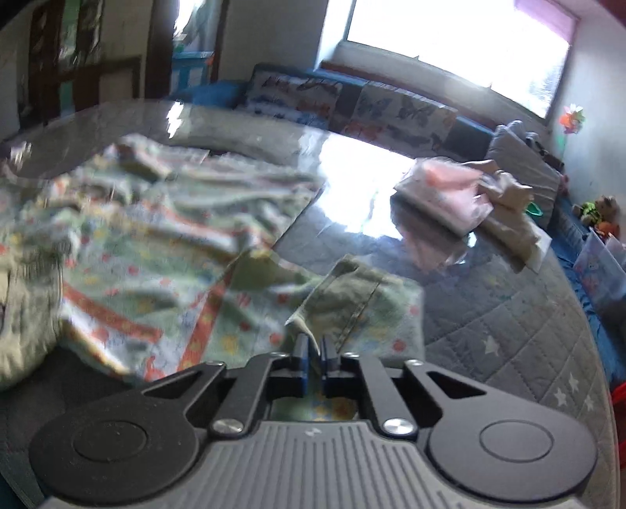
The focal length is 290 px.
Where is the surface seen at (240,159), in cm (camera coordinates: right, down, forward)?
(-10.5, -16.1, 39.0)

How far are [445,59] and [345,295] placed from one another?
2866 millimetres

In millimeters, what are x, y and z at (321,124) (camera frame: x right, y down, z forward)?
(53, -896, 1624)

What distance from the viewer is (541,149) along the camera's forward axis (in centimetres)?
145.3

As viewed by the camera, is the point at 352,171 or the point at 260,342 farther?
the point at 352,171

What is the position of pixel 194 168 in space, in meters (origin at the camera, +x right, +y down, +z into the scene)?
(-0.156, -0.135, 0.345)

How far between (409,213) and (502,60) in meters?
2.832

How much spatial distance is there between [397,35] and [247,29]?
1355mm

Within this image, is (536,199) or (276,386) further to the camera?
(536,199)

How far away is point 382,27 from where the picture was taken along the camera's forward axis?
1909 mm

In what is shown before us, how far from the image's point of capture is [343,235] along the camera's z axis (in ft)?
0.969

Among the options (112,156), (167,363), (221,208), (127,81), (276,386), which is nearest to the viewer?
(276,386)

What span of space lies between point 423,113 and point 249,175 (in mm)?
1626

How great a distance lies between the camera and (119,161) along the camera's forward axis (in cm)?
33.3

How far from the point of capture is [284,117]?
5.120ft

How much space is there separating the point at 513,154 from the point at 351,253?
1861mm

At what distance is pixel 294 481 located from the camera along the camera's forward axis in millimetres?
41

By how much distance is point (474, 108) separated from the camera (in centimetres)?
196.8

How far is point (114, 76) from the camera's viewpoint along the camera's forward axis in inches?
76.63

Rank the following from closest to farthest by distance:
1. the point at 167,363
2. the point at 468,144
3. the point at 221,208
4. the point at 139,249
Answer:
the point at 167,363 < the point at 139,249 < the point at 221,208 < the point at 468,144

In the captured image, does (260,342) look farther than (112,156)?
No

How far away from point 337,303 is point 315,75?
1.963 meters

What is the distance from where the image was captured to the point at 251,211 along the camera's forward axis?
29.0 cm
